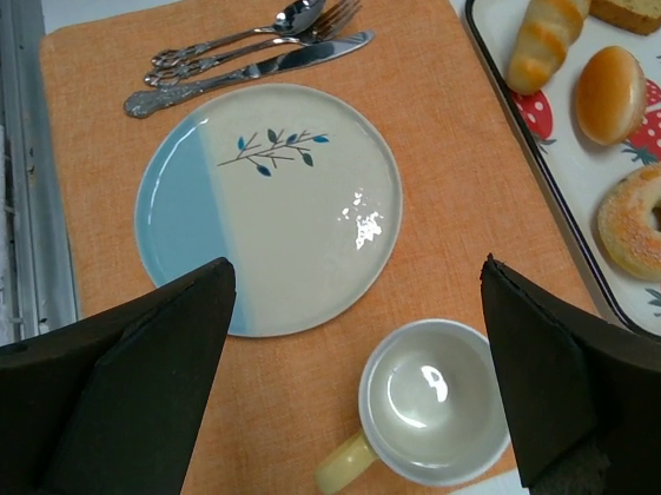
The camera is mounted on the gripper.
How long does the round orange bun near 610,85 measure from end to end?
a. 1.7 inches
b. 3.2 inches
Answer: b
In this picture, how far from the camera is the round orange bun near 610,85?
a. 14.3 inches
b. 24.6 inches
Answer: a
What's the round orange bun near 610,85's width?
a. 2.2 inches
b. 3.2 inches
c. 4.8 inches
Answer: a
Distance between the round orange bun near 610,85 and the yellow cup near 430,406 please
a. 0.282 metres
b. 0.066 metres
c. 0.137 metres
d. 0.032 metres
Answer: a
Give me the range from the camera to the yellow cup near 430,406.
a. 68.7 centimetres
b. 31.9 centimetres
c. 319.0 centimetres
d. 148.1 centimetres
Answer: b
